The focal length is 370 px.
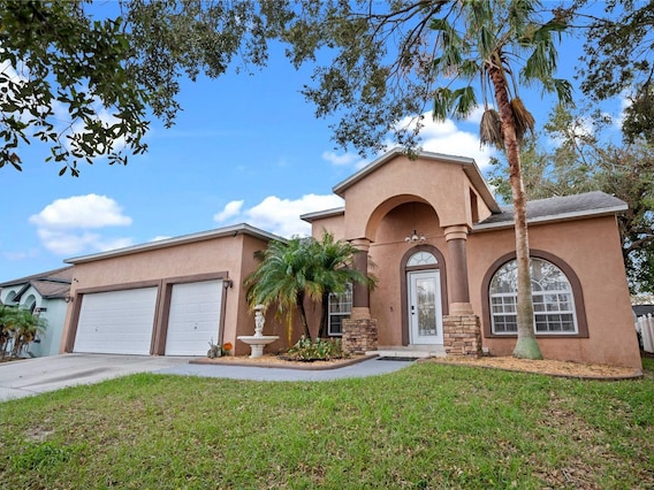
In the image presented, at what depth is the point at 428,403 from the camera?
5272 mm

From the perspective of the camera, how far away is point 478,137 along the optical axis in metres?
10.5

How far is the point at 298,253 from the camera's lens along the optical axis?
10.6m

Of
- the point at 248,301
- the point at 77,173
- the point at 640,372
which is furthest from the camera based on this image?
the point at 248,301

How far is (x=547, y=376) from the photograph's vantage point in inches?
272

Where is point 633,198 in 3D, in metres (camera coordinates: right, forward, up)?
(12.12, 14.40, 1.84)

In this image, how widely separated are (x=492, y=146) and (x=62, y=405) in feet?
36.9

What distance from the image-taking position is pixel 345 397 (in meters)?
5.67

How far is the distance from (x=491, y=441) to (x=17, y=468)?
5.43 m

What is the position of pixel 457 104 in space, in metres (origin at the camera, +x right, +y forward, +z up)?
(3.63, 10.22, 3.90)

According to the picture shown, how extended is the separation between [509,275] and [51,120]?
11.0 metres

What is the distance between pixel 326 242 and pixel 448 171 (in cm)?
409

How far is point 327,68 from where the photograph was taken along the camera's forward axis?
22.4 feet

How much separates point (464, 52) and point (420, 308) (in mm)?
7325

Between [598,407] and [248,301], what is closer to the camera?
[598,407]

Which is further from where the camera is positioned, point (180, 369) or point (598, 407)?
point (180, 369)

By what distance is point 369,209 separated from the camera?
11735mm

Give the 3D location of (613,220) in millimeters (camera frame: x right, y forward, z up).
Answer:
(7411, 9453, 638)

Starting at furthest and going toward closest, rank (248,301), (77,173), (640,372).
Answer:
(248,301)
(640,372)
(77,173)

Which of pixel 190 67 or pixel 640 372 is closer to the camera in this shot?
pixel 190 67

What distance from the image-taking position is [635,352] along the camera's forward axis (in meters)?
8.75

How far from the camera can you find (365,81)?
6.99m

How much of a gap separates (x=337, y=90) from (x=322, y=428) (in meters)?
5.65
